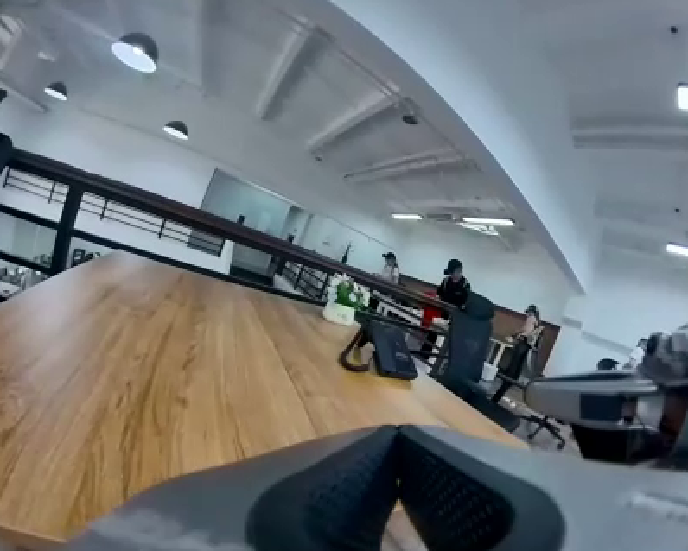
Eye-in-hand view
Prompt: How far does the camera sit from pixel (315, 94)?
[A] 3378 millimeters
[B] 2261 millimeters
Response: A

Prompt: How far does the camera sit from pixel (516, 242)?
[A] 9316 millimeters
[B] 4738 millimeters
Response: B

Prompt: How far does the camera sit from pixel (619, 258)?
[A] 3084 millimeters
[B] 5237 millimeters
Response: A

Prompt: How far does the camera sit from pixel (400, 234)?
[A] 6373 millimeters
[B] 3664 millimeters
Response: A

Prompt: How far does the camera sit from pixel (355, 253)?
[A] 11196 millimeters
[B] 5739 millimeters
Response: B

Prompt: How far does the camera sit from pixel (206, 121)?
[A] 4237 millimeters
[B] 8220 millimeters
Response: A

